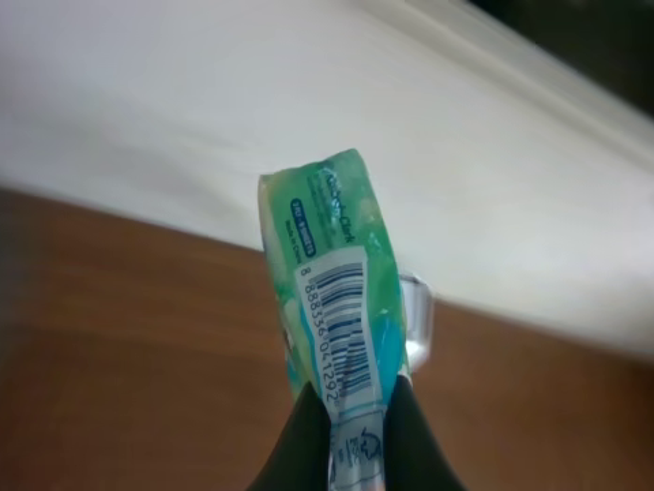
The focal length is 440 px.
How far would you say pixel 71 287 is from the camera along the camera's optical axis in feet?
1.627

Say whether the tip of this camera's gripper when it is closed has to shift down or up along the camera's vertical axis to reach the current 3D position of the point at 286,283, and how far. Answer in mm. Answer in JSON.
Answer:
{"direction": "up", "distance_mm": 26}

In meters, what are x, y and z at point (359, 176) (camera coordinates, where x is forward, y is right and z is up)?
(0.099, 0.007, 0.015)

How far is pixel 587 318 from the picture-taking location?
830 mm

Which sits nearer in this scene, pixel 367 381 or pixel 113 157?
pixel 367 381

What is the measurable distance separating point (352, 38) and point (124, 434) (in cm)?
42.8

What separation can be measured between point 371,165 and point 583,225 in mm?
323

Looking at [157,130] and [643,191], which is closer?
[157,130]

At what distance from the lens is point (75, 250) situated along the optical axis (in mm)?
517

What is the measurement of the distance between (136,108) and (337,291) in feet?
1.385

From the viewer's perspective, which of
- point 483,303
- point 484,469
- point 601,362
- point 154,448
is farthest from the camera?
point 601,362

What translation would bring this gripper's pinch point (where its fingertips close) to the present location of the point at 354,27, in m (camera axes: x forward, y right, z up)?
(0.271, 0.017, 0.214)

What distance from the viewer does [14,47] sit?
39.3cm

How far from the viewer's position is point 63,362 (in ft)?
1.500

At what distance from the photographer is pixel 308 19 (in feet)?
1.188

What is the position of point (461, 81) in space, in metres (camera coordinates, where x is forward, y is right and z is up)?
(0.404, 0.126, 0.154)

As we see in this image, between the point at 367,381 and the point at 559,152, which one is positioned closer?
the point at 367,381

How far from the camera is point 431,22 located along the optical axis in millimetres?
362

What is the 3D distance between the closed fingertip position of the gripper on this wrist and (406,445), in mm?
28

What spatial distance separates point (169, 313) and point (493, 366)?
51.9cm

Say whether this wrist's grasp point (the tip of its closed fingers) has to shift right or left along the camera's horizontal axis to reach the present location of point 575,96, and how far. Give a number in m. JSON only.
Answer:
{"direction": "right", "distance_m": 0.246}

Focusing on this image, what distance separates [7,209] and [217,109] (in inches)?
10.54

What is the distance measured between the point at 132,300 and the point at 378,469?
1.629 feet

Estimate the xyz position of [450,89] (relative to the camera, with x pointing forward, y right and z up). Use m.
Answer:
(0.412, 0.118, 0.148)

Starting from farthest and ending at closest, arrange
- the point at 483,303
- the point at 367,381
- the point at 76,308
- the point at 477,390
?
the point at 483,303, the point at 477,390, the point at 76,308, the point at 367,381

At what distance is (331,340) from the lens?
0.086m

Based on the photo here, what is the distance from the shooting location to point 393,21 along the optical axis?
1.180 feet
